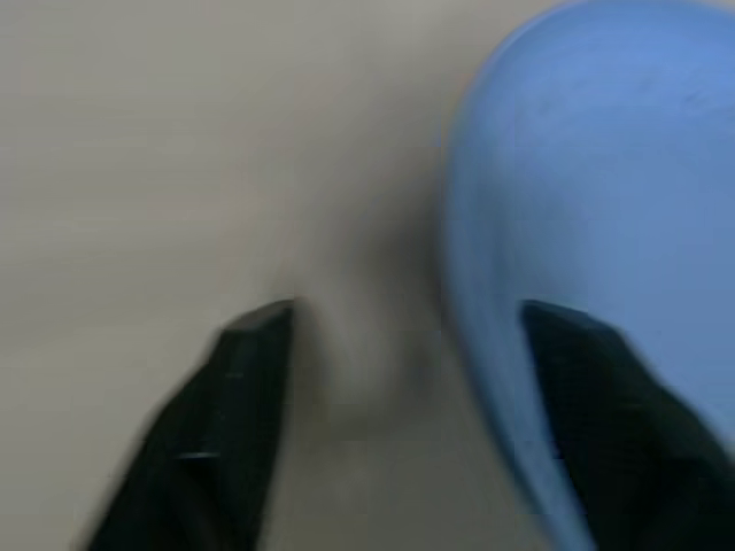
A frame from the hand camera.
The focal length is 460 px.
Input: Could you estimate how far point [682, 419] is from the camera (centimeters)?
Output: Close to 6.5 cm.
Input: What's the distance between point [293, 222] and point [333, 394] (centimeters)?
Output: Roughly 4.2 cm in a straight line.
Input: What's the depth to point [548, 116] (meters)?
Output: About 0.133 m from the camera.
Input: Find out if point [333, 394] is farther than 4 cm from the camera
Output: Yes
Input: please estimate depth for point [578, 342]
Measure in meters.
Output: Estimated at 0.080 m.
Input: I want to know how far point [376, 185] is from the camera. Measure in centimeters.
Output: 11.7 cm, roughly.
